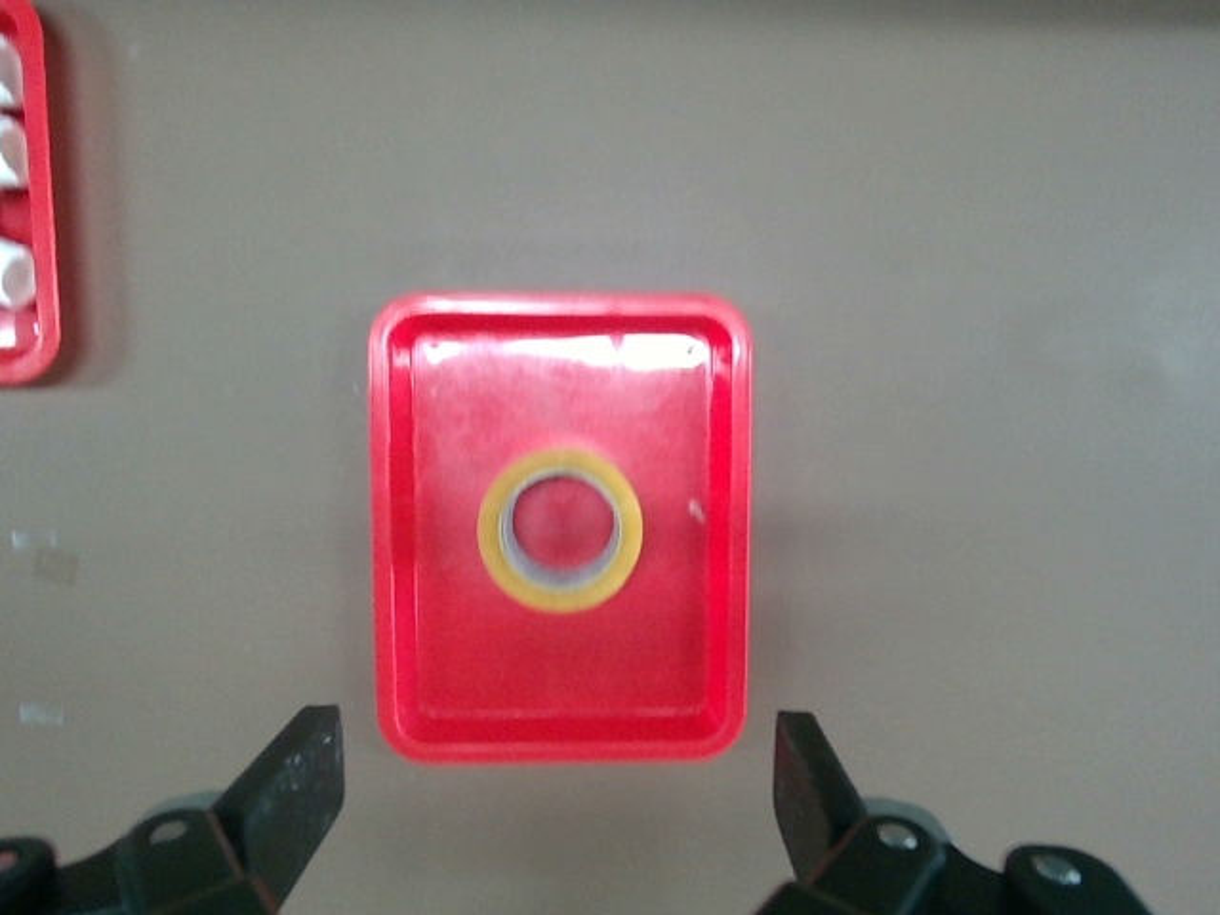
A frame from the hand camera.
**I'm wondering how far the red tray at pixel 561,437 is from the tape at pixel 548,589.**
11.2 centimeters or so.

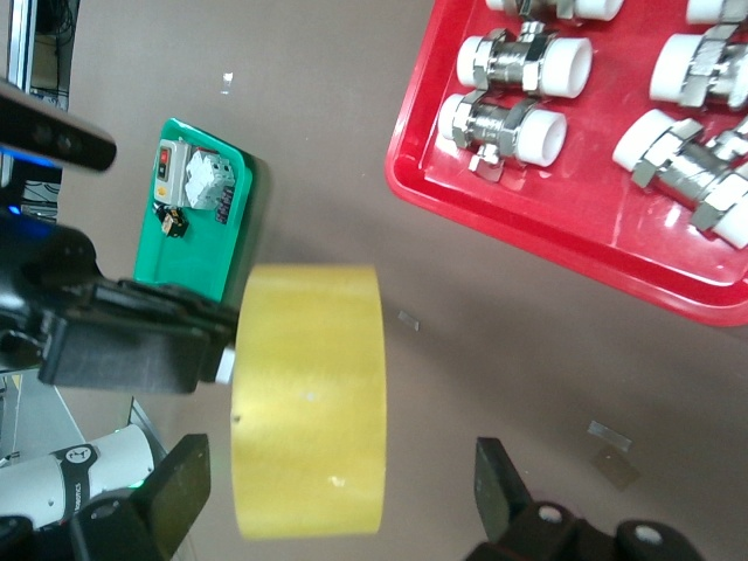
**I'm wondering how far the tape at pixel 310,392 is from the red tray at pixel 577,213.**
29.6 centimeters or so.

